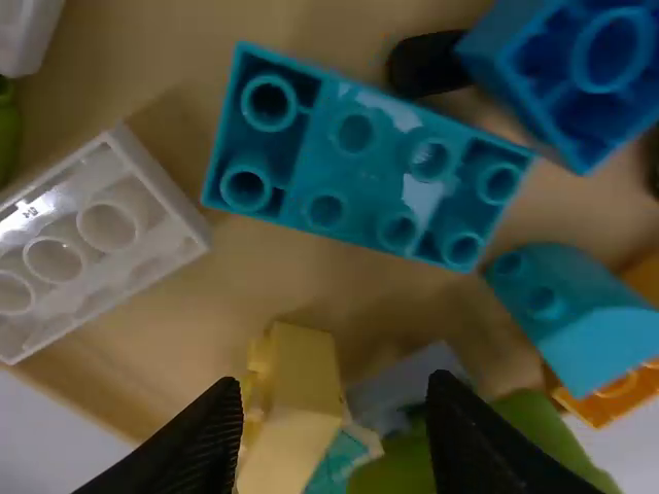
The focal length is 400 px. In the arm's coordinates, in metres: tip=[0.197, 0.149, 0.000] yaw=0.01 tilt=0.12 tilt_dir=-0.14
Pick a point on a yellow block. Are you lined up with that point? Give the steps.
Yellow block: at (293, 413)
Spot straight below the gripper: (325, 307)
Offset right in the picture ≈ -0.011 m
Offset up in the picture ≈ -0.012 m
Picture right, in the arm's axes = (cos(yaw), sin(yaw)) = (cos(0.01), sin(0.01)) = (1.000, 0.010)
Picture up, in the arm's axes = (-sin(yaw), cos(yaw)) = (-0.010, 1.000)
Move = offset right · picture right + offset up · picture up = -0.011 · (1.000, 0.010) + (-0.012) · (-0.010, 1.000) = (-0.011, -0.012) m
New position = tip + move = (0.197, 0.149) + (-0.011, -0.012) = (0.186, 0.137) m
Distance to move = √((-0.011)² + (-0.012)²) = 0.016 m
Lined up (within 0.02 m)? 0.016 < 0.02, so yes
